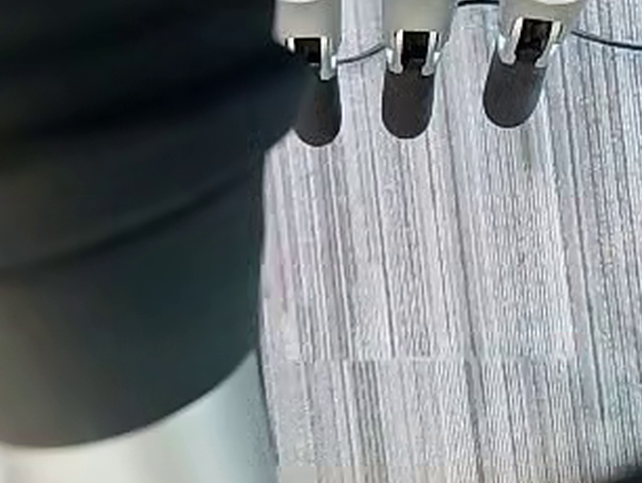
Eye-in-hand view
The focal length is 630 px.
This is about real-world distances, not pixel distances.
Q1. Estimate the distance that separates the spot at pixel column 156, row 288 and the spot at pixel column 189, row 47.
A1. 2.3 cm

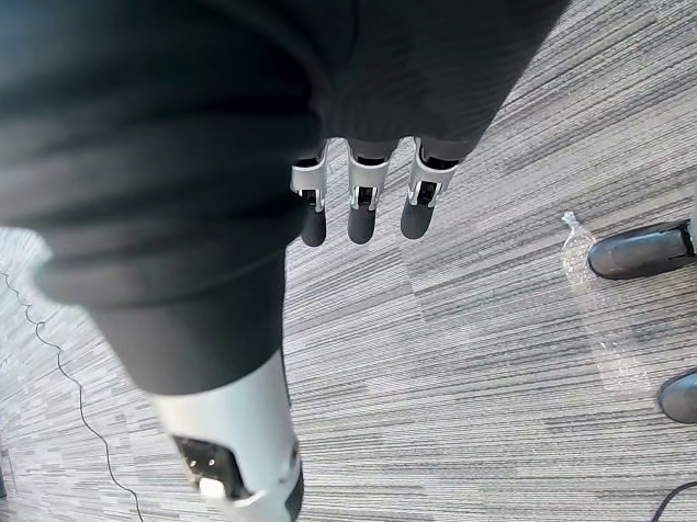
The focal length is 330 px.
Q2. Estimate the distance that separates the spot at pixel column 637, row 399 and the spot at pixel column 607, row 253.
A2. 22.2 cm

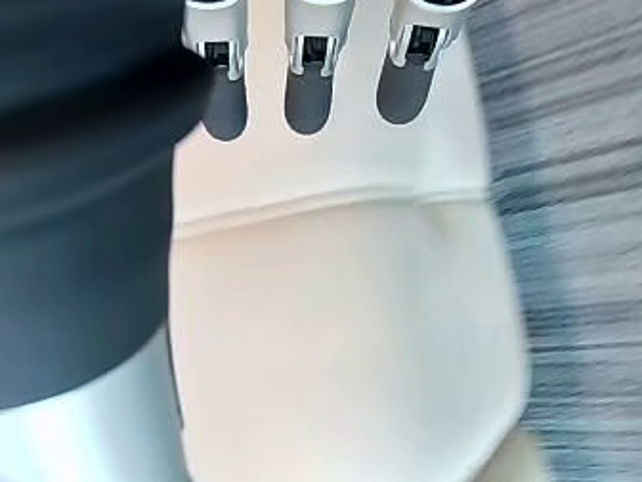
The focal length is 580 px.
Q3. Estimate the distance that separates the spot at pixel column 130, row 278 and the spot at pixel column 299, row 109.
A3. 13.6 cm

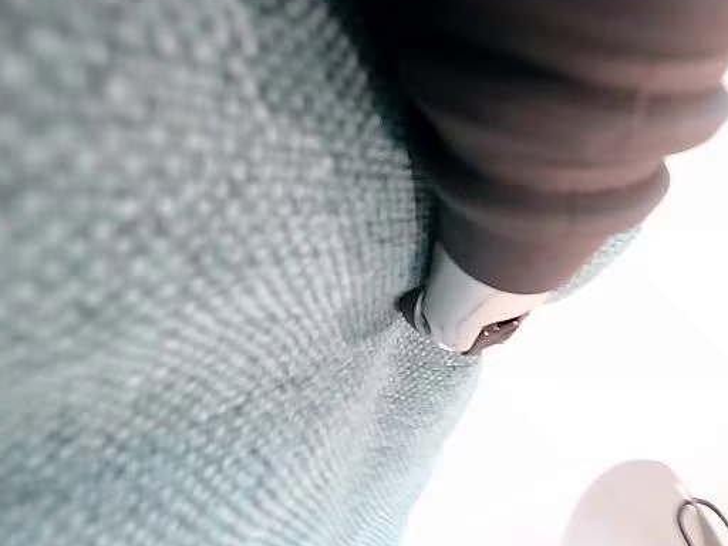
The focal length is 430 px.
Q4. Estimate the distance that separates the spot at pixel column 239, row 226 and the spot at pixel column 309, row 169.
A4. 1.4 cm

